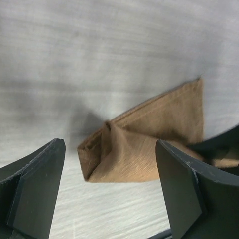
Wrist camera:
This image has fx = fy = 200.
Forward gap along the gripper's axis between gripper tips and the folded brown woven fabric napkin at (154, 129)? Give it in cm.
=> About 6.7 cm along the axis.
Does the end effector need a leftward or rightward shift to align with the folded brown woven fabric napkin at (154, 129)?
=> Confirmed: right.
